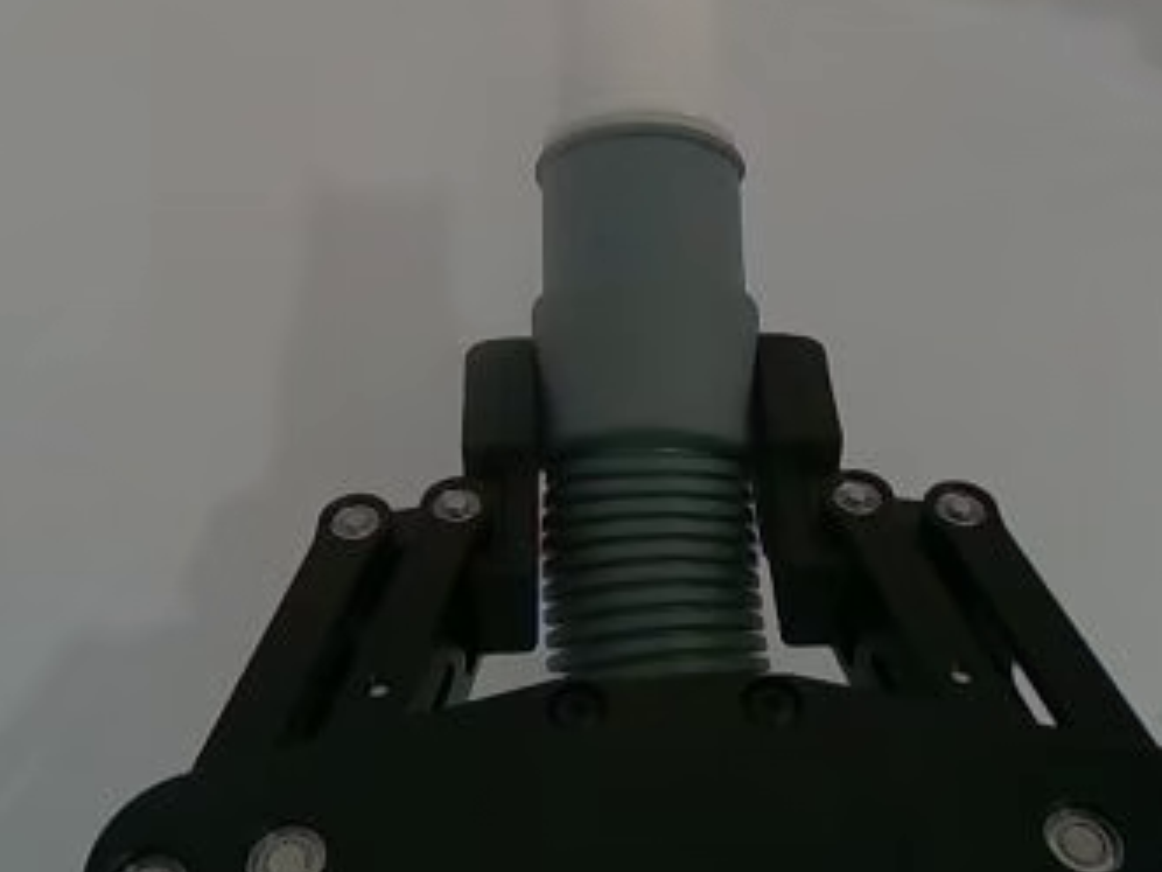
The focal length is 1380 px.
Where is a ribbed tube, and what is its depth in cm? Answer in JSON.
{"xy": [649, 530], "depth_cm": 14.2}
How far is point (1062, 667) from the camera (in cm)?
12.3
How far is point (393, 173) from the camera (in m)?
0.256
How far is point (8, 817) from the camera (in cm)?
20.7
